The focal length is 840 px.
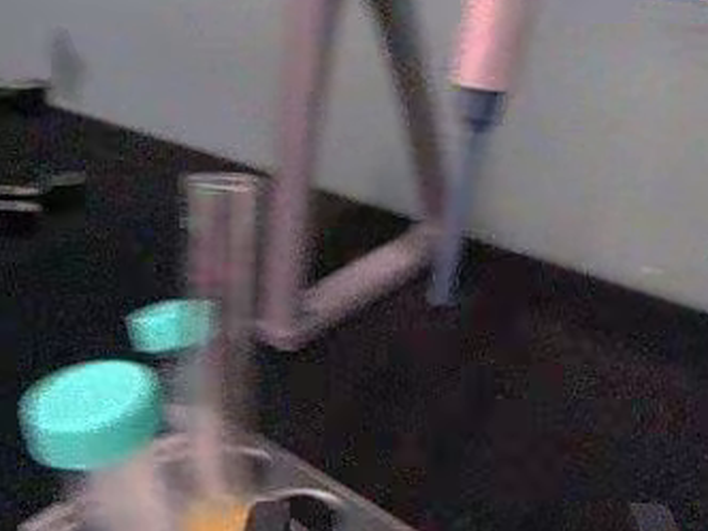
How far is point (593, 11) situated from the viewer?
1.505 ft

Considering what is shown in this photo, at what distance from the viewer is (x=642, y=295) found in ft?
1.627

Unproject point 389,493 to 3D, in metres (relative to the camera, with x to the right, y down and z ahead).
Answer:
(0.016, 0.101, 0.370)

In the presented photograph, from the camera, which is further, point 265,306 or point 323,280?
point 323,280

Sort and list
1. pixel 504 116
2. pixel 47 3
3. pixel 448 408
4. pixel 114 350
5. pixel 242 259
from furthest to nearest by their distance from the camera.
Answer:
pixel 47 3, pixel 504 116, pixel 114 350, pixel 448 408, pixel 242 259

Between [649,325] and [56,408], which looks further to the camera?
[649,325]

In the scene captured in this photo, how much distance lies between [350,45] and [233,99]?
5.96 inches

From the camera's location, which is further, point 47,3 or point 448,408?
point 47,3

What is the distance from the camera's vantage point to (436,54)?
54.3cm

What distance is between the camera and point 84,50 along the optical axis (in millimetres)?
833

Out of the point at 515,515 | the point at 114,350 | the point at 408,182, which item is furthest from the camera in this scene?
the point at 408,182

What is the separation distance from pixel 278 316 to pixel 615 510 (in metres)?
0.206

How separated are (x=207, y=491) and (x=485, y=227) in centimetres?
35.2

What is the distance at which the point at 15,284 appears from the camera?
0.557 m

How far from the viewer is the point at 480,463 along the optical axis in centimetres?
38.1

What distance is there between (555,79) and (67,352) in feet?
1.055

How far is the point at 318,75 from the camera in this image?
0.425 meters

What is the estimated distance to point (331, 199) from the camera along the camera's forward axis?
0.653 metres

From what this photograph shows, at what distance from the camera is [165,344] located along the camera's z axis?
26.9cm

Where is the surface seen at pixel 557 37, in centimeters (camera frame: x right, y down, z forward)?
(11.9, -13.3, 47.9)

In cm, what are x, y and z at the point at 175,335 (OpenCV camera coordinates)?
(-5.5, 2.2, 27.0)

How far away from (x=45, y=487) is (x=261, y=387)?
4.46 inches

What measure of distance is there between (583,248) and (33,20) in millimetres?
632
